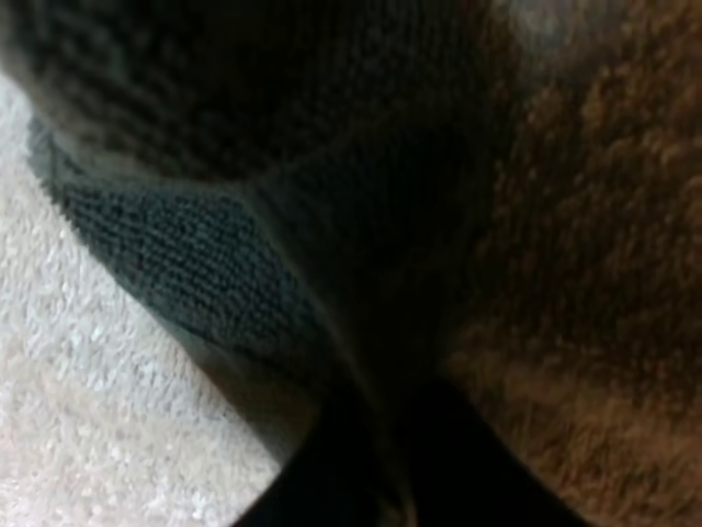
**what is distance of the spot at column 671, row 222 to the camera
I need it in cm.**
14.3 centimetres

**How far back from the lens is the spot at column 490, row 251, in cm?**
13.0 centimetres

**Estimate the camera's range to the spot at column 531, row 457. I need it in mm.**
144 millimetres

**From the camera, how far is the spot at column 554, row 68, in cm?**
13.5 centimetres

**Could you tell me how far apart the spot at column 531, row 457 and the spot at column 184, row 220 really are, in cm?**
8.8 centimetres

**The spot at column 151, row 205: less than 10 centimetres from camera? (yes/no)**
no

